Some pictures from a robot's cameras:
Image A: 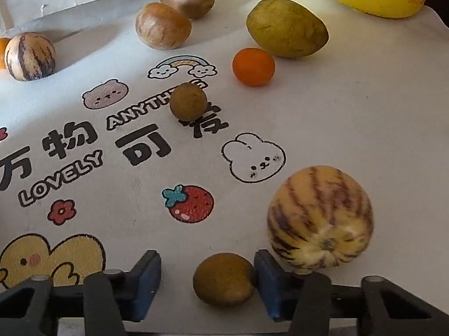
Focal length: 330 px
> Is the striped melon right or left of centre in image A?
Right
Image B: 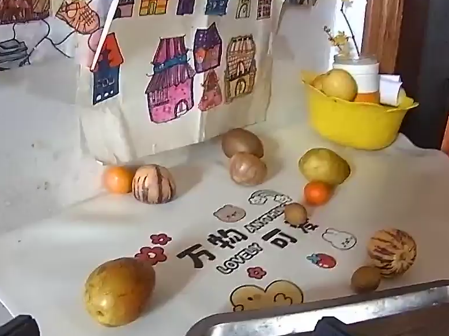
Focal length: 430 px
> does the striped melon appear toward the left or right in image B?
Right
